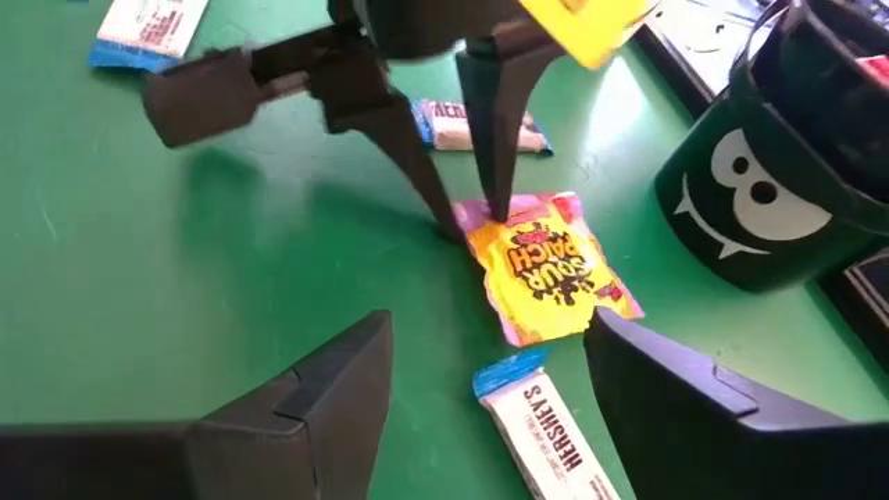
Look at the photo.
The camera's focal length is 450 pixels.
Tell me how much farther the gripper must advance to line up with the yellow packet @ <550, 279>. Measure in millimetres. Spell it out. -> eighty-two millimetres
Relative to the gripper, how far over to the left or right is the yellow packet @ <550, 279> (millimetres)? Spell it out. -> right thirty-two millimetres
